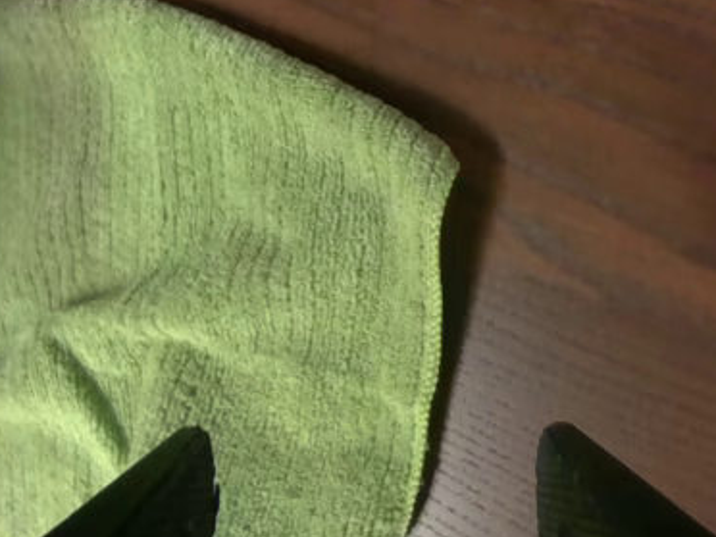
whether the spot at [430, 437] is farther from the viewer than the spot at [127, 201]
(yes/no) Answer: no
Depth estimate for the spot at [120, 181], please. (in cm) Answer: 25.8 cm
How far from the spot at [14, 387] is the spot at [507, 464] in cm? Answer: 22.1 cm
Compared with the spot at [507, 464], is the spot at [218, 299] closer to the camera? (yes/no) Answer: no
